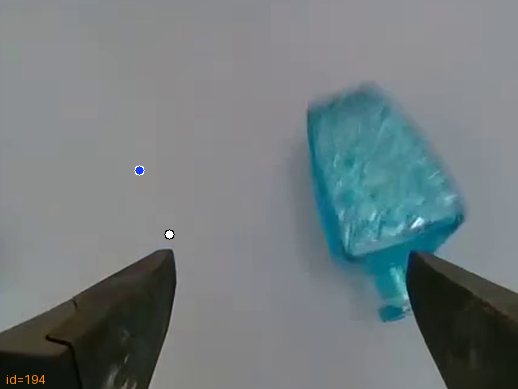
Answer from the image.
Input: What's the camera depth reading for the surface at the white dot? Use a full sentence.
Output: In this image, the depth of the surface at the white dot is roughly 27.8 cm.
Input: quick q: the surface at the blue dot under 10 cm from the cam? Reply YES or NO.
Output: NO
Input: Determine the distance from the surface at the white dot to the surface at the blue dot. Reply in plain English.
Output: Straight-line distance, the surface at the white dot to the surface at the blue dot: 5.6 cm.
